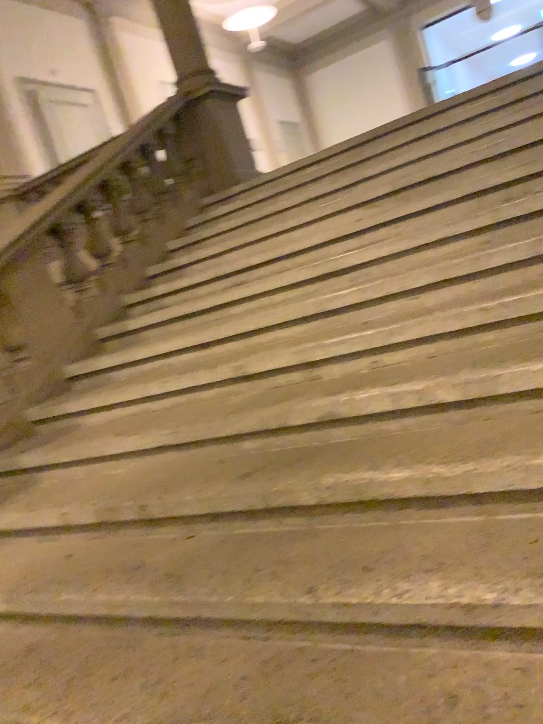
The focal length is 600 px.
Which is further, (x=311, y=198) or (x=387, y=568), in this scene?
(x=311, y=198)

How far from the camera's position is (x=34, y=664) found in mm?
1851

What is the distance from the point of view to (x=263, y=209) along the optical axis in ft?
13.8

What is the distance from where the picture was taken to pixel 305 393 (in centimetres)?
231

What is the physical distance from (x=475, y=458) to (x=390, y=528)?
30 centimetres

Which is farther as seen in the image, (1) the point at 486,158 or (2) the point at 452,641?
(1) the point at 486,158

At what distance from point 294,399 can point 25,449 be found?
4.98 feet

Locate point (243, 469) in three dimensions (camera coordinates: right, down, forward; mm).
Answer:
(-95, 408, 2135)

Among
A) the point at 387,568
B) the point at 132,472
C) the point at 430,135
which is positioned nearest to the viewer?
the point at 387,568

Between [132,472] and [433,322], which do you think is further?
[132,472]

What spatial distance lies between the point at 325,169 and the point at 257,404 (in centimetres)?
242

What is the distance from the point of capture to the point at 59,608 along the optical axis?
6.78 feet

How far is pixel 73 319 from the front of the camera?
3629 mm

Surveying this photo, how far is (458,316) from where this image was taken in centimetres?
221

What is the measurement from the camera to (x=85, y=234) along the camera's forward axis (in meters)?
3.89

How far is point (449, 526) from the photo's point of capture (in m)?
1.58

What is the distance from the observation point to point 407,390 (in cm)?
199

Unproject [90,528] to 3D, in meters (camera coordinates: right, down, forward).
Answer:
(-0.68, 0.66, 2.28)

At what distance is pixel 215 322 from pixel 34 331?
111 centimetres

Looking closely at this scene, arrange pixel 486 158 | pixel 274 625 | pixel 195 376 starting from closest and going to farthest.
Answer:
pixel 274 625 → pixel 195 376 → pixel 486 158

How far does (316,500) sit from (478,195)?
1826 mm

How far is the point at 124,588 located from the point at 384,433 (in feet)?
3.18

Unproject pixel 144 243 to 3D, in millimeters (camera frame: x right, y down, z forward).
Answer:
(-905, -798, 4348)
